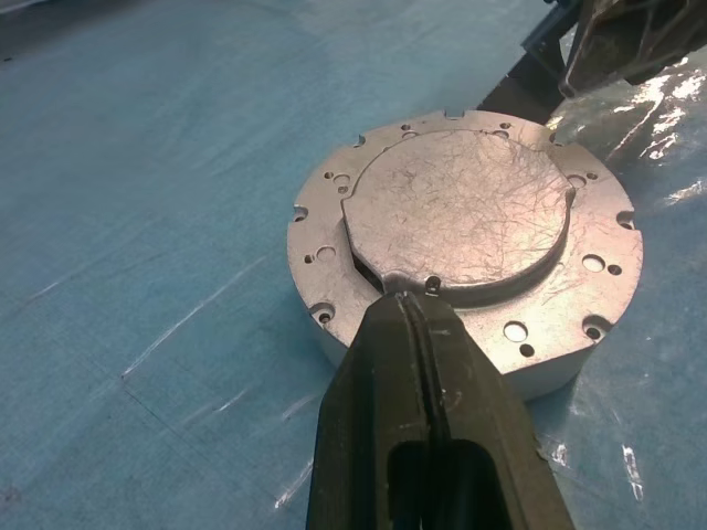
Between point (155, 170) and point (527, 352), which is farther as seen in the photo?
point (155, 170)

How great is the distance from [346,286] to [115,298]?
10.2cm

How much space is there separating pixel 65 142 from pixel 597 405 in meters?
0.293

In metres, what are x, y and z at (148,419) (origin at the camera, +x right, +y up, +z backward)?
(-0.063, -0.046, -0.132)

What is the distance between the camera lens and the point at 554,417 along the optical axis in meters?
0.122

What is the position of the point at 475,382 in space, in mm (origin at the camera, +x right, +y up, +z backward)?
(18, -17, -65)

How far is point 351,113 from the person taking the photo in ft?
0.788

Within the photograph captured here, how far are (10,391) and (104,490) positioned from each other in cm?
5.6

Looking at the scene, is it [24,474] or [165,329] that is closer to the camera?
[24,474]

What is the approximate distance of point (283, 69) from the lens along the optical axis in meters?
0.285

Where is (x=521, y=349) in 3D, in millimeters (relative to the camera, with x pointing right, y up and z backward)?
(39, -19, -104)

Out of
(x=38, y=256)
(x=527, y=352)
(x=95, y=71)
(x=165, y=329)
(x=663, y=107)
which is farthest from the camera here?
(x=95, y=71)

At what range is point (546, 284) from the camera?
0.110m

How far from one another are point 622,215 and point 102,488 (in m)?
0.164

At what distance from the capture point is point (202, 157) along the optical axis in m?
0.224

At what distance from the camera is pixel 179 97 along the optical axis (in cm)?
27.3

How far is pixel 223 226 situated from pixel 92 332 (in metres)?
0.064

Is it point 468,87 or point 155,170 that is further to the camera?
point 468,87

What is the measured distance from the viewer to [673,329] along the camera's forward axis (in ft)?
0.444

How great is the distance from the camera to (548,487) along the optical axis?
55 millimetres

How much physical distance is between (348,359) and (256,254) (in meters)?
0.107

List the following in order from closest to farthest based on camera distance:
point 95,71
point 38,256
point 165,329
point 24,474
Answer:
point 24,474 < point 165,329 < point 38,256 < point 95,71

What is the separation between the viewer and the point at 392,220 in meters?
0.123
